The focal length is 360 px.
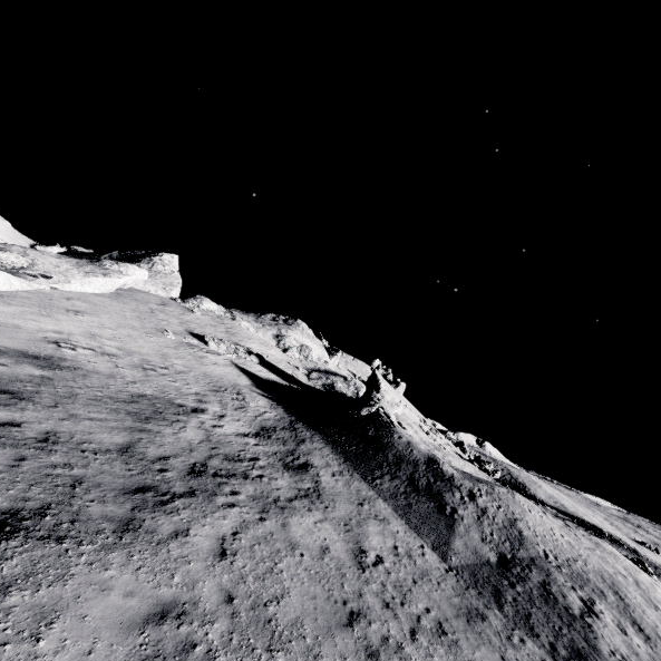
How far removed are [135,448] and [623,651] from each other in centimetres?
1601

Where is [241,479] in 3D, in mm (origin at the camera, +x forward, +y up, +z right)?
(12299, -5205, -3101)

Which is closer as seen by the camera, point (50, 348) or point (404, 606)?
point (404, 606)

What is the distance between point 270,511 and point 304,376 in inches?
1085

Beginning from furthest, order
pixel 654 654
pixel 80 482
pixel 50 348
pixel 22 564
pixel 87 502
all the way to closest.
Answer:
pixel 50 348 → pixel 654 654 → pixel 80 482 → pixel 87 502 → pixel 22 564

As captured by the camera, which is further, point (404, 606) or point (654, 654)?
point (654, 654)

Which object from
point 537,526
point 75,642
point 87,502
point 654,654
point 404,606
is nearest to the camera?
point 75,642

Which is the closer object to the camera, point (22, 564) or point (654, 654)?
point (22, 564)

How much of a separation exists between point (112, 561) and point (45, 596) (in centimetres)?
129

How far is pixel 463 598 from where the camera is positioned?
10.5 m

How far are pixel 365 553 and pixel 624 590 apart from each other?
13025mm

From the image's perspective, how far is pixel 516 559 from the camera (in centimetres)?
1431

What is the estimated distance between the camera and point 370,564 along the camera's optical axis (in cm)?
1023

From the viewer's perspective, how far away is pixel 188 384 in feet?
67.4

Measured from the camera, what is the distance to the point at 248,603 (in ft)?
21.8

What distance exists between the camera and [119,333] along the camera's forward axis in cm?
2215

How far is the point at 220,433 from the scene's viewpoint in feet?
52.2

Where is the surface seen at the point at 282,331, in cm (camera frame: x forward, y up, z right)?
(4683, -26, -636)

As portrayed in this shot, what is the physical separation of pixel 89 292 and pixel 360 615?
95.4 ft

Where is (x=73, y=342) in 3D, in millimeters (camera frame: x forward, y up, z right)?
(17613, -659, -12951)

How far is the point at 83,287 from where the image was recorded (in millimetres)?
26804

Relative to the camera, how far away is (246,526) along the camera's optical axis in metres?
9.38

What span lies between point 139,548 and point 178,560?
78 cm
